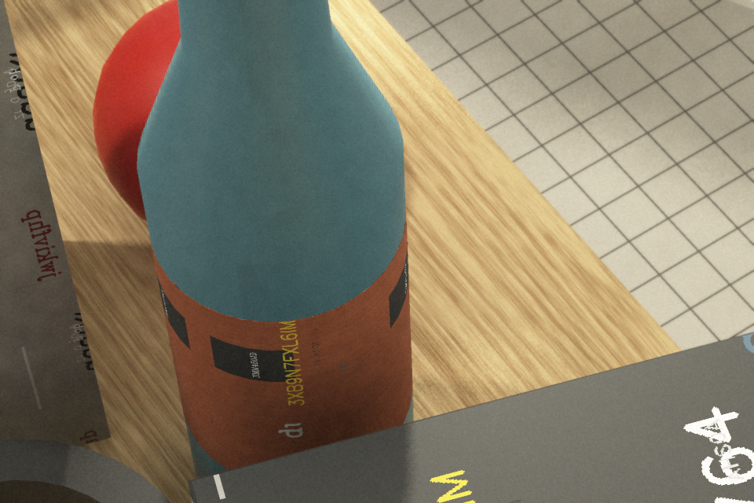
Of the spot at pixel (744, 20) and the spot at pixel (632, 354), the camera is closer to the spot at pixel (632, 354).
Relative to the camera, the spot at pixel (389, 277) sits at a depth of five hundred thirty-five millimetres.
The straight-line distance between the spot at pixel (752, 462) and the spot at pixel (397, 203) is ninety-nine millimetres.
